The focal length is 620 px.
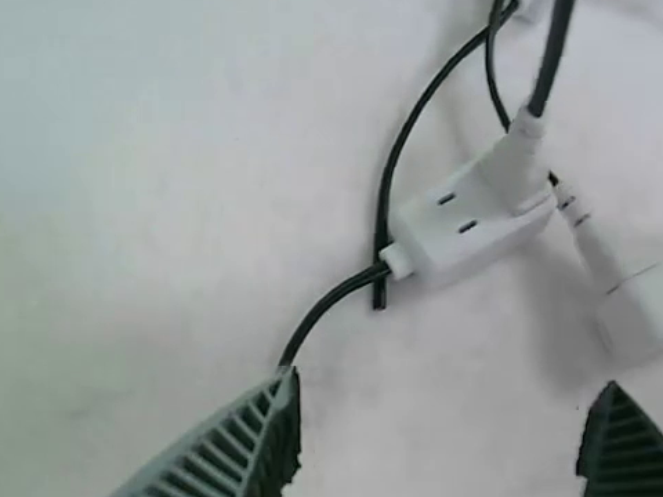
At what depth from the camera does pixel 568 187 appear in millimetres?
200

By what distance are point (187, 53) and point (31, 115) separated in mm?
65

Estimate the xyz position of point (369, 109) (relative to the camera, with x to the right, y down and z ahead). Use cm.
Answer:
(1.4, -5.2, 23.6)

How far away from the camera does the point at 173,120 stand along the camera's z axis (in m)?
0.24

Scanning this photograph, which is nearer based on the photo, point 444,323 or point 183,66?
point 444,323

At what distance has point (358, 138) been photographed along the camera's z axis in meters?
0.23

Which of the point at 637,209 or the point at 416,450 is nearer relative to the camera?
the point at 416,450

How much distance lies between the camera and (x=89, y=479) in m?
0.19

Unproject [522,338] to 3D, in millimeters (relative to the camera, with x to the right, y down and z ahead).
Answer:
(61, 29, 197)

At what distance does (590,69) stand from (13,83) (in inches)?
8.77

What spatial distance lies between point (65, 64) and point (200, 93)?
0.06m

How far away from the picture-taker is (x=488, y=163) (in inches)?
7.50

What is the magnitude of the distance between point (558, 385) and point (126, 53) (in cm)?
20.4

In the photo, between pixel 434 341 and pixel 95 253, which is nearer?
pixel 434 341

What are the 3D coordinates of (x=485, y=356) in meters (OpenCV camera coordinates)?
(0.049, 0.034, 0.196)

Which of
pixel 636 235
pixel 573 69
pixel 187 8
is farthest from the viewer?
pixel 187 8

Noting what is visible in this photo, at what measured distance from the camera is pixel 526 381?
0.19 m

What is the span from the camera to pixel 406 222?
196mm

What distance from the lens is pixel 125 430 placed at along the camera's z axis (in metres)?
0.20

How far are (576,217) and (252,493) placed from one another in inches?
5.77

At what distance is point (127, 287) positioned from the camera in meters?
0.21

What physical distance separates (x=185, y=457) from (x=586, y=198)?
16.9 cm

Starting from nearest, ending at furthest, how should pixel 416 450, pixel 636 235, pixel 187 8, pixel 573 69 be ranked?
pixel 416 450 → pixel 636 235 → pixel 573 69 → pixel 187 8
